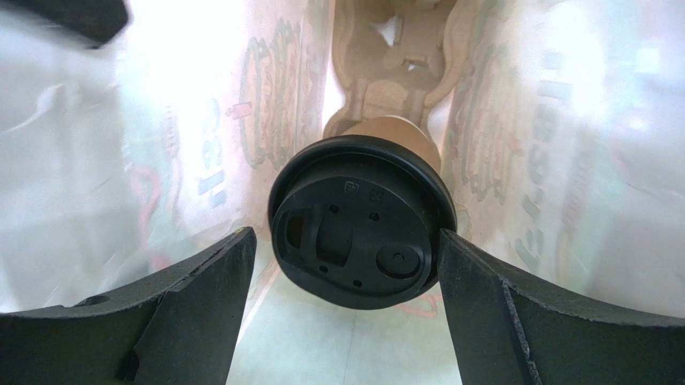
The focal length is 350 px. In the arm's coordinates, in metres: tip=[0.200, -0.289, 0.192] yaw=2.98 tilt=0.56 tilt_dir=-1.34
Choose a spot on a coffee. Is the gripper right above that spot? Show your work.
Coffee: at (362, 221)
Spot straight below the gripper: (345, 240)
Gap right in the image ≈ 0.006 m
Gap up in the image ≈ 0.010 m
Image right, in the arm's axes = (cos(yaw), sin(yaw)) = (cos(2.98), sin(2.98)) = (-0.987, 0.161)
Image up, in the arm's axes = (-sin(yaw), cos(yaw)) = (-0.161, -0.987)
Move = gap right × image right + gap up × image up = 0.006 × (-0.987, 0.161) + 0.010 × (-0.161, -0.987) = (-0.008, -0.009) m
New position = tip + move = (0.200, -0.289) + (-0.008, -0.009) = (0.192, -0.298) m
Distance to move = √((-0.008)² + (-0.009)²) = 0.012 m
Lined up (within 0.02 m)? 0.012 < 0.02, so yes
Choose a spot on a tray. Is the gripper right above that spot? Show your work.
Tray: at (394, 60)
Spot straight below the gripper: (345, 240)
Gap right in the image ≈ -0.003 m
Gap up in the image ≈ 0.074 m
Image right, in the arm's axes = (cos(yaw), sin(yaw)) = (cos(2.98), sin(2.98)) = (-0.987, 0.161)
Image up, in the arm's axes = (-sin(yaw), cos(yaw)) = (-0.161, -0.987)
Move = gap right × image right + gap up × image up = -0.003 × (-0.987, 0.161) + 0.074 × (-0.161, -0.987) = (-0.009, -0.074) m
New position = tip + move = (0.200, -0.289) + (-0.009, -0.074) = (0.191, -0.363) m
Distance to move = √((-0.009)² + (-0.074)²) = 0.075 m
Lined up (within 0.02 m)? 0.075 ≥ 0.02, so no
